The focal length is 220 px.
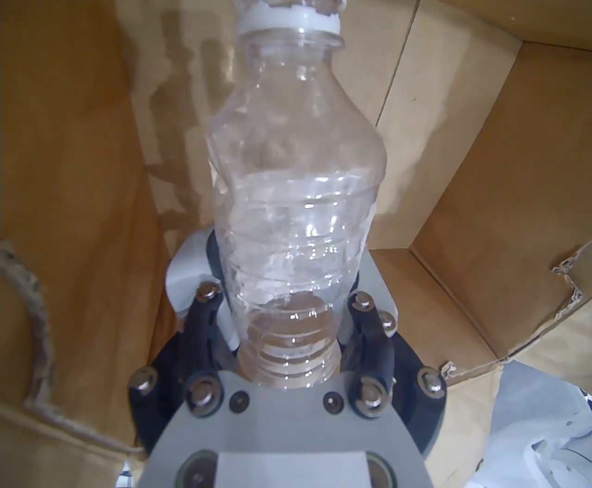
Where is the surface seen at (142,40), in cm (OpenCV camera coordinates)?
(-8.1, -11.5, 11.2)

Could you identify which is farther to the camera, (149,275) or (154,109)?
(149,275)

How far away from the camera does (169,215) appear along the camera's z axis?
0.18m

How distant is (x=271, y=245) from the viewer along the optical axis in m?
0.07

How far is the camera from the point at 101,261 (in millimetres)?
98

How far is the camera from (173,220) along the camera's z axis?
0.619 feet

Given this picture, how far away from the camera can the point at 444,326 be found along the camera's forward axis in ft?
0.66

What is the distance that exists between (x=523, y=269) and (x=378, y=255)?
0.13 metres

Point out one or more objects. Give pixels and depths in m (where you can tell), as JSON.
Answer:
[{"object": "cardboard box", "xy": [462, 162], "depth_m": 0.214}, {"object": "clear plastic bottle", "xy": [297, 184]}, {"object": "white cap", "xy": [288, 18], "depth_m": 0.053}]

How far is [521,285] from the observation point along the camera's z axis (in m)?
0.17

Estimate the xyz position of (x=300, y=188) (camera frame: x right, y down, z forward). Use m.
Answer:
(0.004, -0.017, 0.064)

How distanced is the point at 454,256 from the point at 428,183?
83 millimetres

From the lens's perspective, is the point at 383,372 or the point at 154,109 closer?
the point at 383,372

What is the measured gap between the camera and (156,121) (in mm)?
141

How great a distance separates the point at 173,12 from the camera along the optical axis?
0.11 meters

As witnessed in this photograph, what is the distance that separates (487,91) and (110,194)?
11.32 inches

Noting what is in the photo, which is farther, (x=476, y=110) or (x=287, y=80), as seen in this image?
(x=476, y=110)

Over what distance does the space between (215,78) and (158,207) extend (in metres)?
0.10
